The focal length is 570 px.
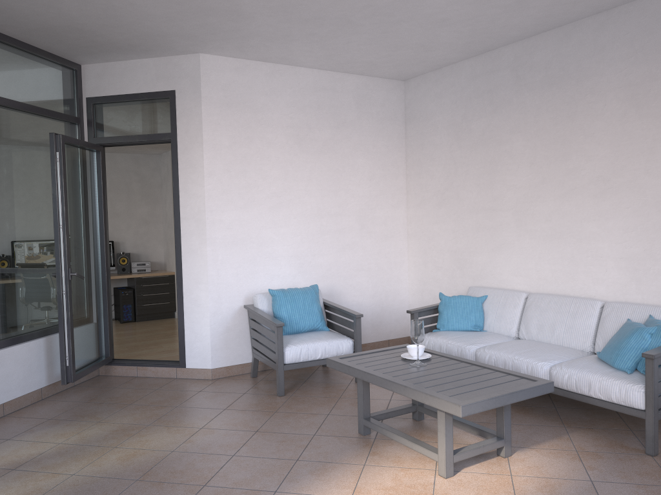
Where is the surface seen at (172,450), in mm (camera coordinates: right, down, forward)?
(-980, 1260, 3553)

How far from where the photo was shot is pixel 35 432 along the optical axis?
12.9ft

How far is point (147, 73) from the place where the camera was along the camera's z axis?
5136 millimetres

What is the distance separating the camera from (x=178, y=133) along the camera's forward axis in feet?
16.7

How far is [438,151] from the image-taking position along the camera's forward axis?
582 centimetres

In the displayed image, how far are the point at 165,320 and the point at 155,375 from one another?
3967 millimetres

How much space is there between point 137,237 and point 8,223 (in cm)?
509

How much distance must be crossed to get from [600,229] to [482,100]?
1672 mm

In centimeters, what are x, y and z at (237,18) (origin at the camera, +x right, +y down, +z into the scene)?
(-68, -168, 419)

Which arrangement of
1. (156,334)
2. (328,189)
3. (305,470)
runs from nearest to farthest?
(305,470) < (328,189) < (156,334)

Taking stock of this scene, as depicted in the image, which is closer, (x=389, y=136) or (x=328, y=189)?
(x=328, y=189)

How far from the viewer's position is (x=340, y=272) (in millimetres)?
5846

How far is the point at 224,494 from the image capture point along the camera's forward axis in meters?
2.96

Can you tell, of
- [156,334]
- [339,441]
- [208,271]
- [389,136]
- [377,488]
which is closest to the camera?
[377,488]

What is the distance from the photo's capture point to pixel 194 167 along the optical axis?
5.08 metres

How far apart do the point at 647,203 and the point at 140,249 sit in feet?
25.2

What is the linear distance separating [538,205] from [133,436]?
3602mm

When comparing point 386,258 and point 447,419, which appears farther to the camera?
point 386,258

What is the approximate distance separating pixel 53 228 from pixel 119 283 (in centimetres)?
500

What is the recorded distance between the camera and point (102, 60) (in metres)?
5.17

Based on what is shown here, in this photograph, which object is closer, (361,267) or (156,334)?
(361,267)

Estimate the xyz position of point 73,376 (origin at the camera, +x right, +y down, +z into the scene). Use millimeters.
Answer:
(-2083, 1043, 4636)

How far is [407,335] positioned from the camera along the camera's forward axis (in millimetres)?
6334
